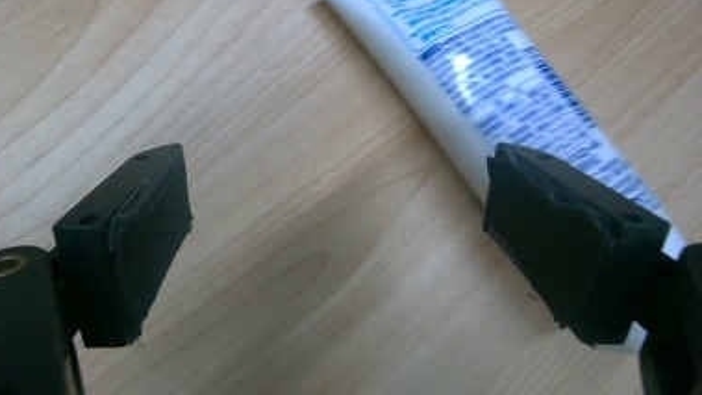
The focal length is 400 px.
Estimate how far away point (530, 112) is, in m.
0.12
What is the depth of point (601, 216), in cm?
6.8
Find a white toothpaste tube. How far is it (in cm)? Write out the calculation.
Location: (425, 13)
Endpoints: (436, 138), (541, 56)
Size in the image = sqrt((541 - 436)^2 + (138 - 56)^2) = 133 px
Physical size ≈ 4.2 cm
Depth = focal length * physical size / size in the image = 400 * 4.2 / 133 = 12.6 cm
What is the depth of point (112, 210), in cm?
7.1
